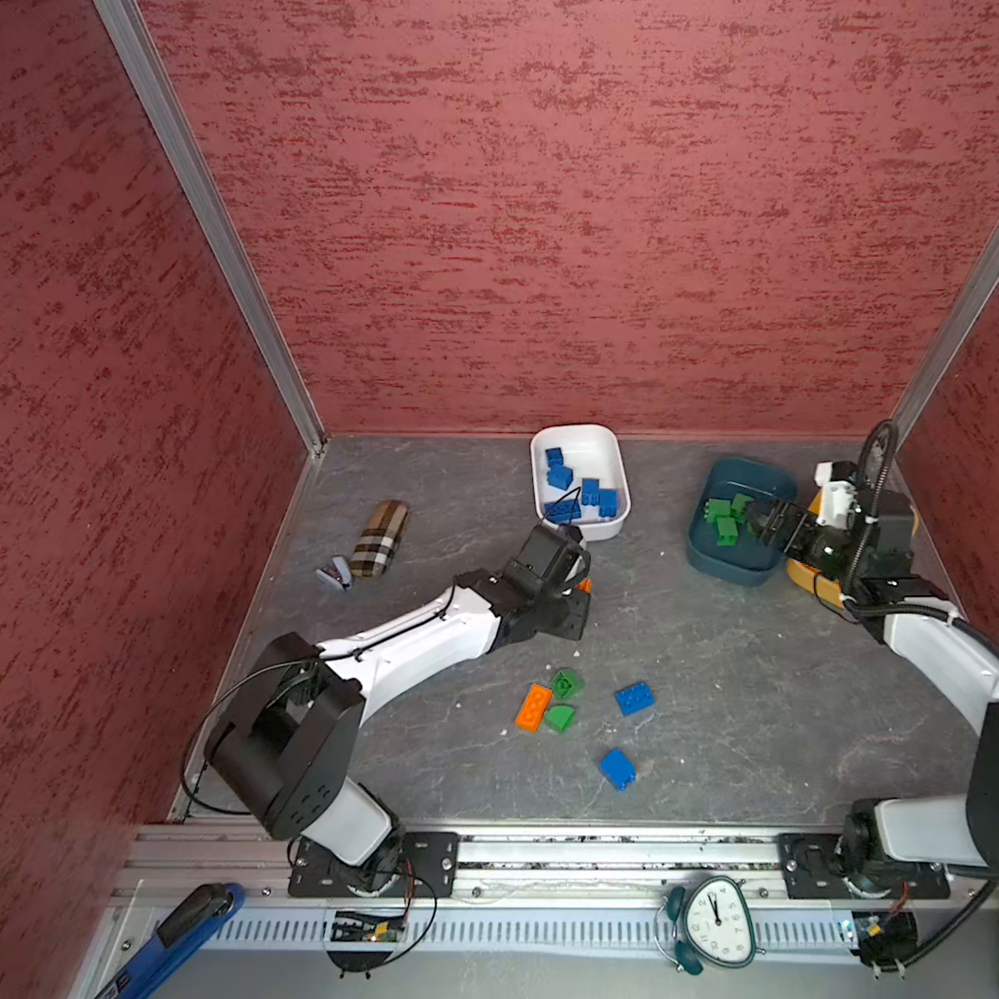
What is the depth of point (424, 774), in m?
0.835
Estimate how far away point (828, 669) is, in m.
0.932
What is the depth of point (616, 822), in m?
0.798
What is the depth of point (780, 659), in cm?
94.0
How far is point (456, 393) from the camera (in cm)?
118.4
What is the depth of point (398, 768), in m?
0.839
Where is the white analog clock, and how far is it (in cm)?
(708, 921), 69.1 cm
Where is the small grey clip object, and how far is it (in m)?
(337, 576), 1.009 m
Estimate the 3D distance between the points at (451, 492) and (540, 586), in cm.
52.6
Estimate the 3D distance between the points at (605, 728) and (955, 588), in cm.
68.4
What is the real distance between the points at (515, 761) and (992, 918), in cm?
61.1
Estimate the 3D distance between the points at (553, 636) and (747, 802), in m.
0.349
